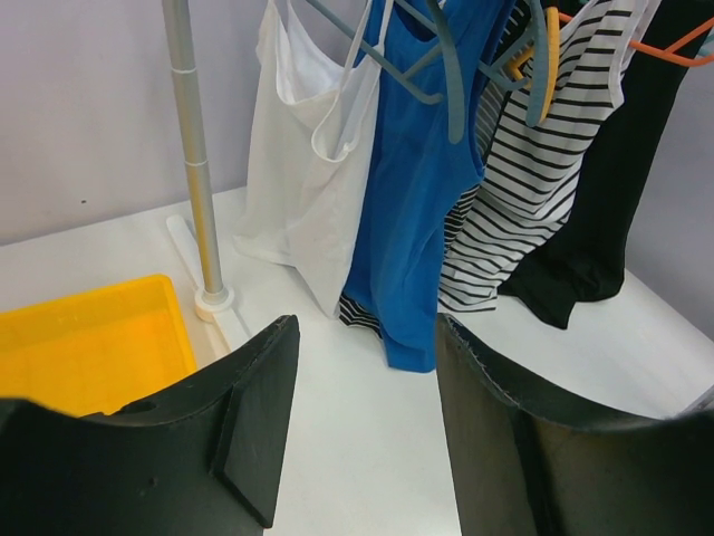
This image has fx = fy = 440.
Comparing how far pixel x=479, y=37 and pixel x=661, y=22 are from the camera, the farther is pixel x=661, y=22.
From where the picture was taken, pixel x=401, y=317 is about 59.7cm away.
By my estimate, pixel x=222, y=317 is 60.3cm from the camera.
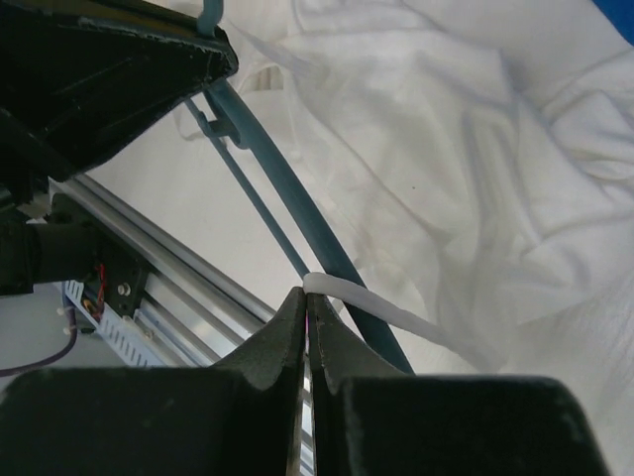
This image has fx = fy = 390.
Comparing how far pixel x=287, y=327 and pixel x=589, y=27 are from the camera, the farther is pixel x=589, y=27.
From where the picture was taken, pixel x=216, y=258 is about 34.0cm away.
By my estimate, pixel x=525, y=243 is 17.8cm from the camera.
